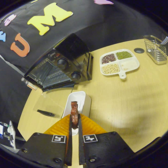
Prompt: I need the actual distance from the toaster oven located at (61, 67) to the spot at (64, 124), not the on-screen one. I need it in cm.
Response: 18.8 cm.

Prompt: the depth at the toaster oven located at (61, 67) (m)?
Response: 0.227 m.

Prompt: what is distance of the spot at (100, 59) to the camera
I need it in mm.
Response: 341 mm.

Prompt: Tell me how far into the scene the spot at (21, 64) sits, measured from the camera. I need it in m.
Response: 0.680 m.

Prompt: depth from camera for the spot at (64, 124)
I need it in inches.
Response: 3.8 in.

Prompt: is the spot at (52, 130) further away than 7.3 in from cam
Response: Nope.

